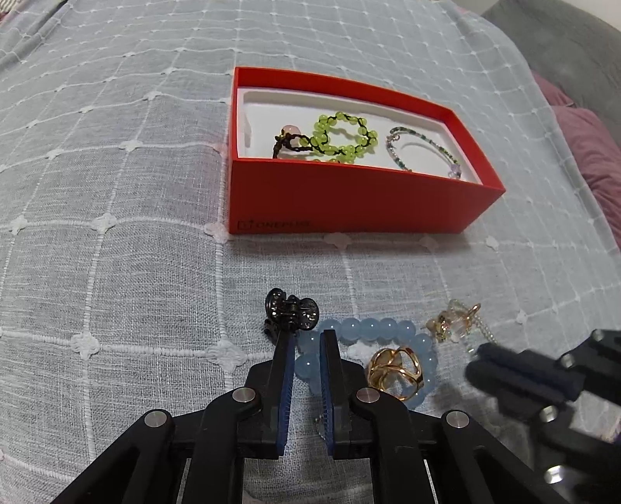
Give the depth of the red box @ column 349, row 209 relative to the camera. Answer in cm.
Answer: About 15.8 centimetres.
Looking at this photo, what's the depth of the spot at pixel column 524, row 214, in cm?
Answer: About 26.8 centimetres.
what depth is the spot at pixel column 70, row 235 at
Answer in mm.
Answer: About 124 millimetres.
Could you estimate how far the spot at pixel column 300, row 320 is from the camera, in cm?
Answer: About 11.7 centimetres.
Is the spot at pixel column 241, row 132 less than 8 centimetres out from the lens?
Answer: Nope.
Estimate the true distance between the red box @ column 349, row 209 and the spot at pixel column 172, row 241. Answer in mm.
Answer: About 98 millimetres.
